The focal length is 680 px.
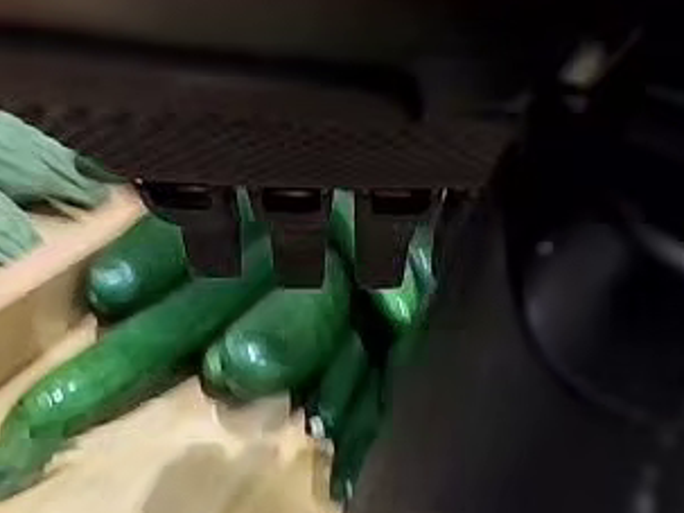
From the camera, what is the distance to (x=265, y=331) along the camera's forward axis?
31.2cm

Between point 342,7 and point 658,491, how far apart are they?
45mm

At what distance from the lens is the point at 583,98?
59mm

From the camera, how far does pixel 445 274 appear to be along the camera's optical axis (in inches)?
2.61

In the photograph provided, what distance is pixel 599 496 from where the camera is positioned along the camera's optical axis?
5.5 centimetres

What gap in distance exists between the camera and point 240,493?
281 mm

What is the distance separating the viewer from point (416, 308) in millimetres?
352

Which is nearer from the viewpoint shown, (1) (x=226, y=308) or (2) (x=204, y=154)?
(2) (x=204, y=154)

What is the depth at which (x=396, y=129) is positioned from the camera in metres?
0.07

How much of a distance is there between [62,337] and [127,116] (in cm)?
26.4

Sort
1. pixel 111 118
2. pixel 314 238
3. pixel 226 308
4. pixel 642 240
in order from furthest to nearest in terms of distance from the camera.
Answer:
pixel 226 308, pixel 314 238, pixel 111 118, pixel 642 240

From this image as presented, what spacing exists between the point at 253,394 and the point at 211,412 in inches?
0.85

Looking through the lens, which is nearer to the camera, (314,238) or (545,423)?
(545,423)

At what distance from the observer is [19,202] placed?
0.39m

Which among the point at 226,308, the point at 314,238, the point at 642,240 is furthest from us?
the point at 226,308

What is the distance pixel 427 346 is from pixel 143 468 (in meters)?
0.24

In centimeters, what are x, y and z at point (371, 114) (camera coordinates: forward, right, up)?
(6.7, 0.3, 1.3)

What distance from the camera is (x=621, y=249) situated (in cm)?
5.1

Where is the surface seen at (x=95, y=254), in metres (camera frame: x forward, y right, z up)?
(0.329, -0.116, 0.000)

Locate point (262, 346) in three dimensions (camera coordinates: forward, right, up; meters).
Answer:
(0.308, -0.036, -0.042)

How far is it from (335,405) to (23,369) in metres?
0.14

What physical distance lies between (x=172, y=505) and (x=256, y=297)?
0.396 feet

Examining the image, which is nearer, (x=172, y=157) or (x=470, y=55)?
(x=470, y=55)
